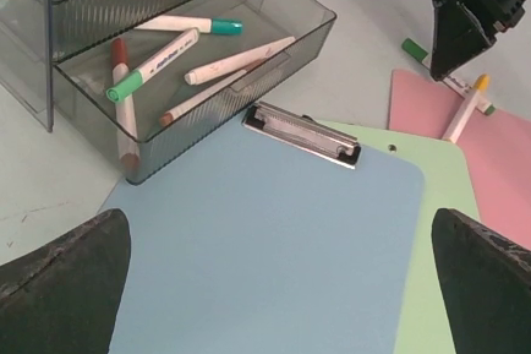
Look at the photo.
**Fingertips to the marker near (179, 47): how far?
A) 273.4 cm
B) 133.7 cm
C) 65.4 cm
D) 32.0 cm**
D)

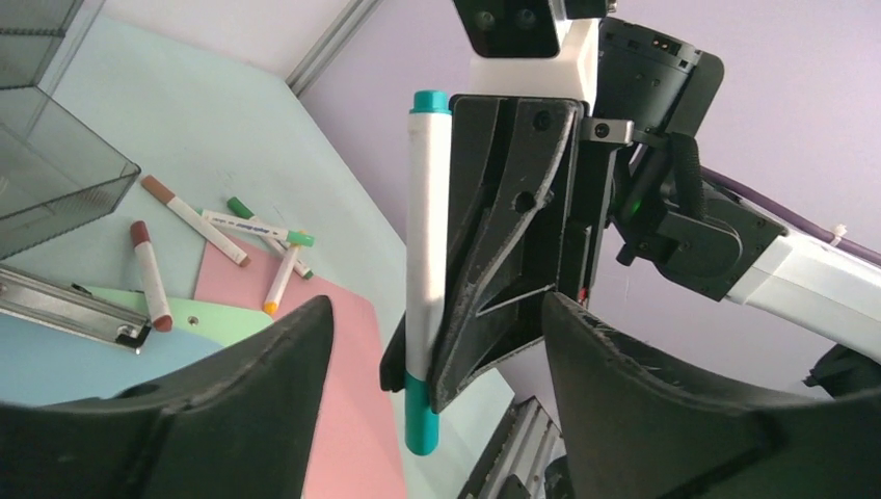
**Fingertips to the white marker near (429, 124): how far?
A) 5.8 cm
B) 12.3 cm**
A)

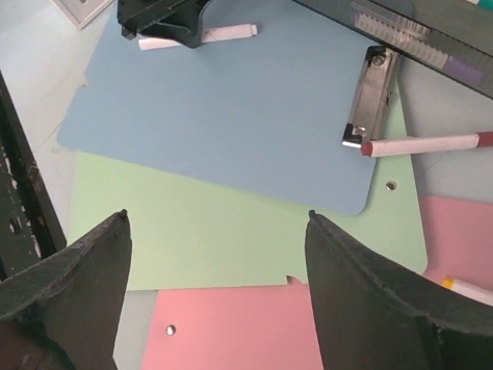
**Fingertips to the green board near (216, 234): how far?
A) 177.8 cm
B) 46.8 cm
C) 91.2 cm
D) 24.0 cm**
D)

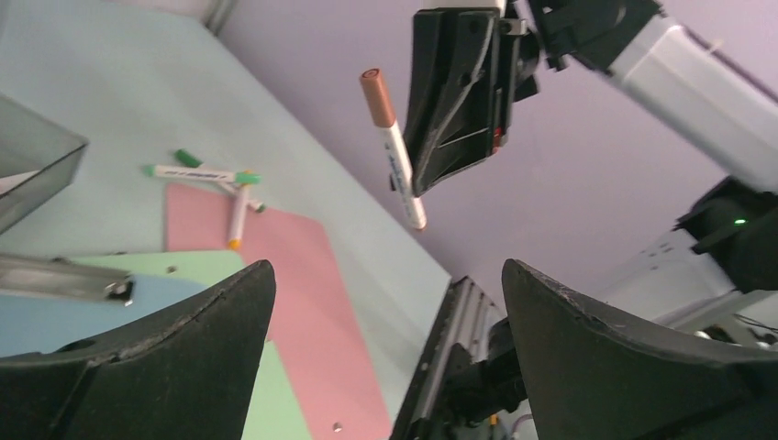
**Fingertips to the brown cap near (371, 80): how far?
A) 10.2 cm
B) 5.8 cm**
A)

